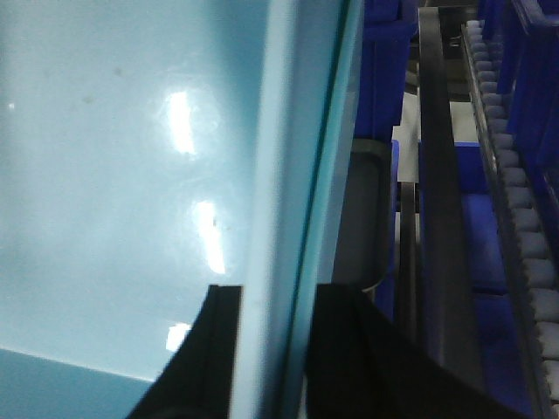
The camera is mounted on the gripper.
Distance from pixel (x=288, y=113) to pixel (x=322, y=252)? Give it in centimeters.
4.1

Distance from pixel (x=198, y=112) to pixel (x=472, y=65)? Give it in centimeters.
68.1

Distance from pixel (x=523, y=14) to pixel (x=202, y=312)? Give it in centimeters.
51.1

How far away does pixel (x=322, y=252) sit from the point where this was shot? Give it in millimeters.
105

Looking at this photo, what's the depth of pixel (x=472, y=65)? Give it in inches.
28.9

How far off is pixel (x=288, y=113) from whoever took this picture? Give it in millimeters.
77

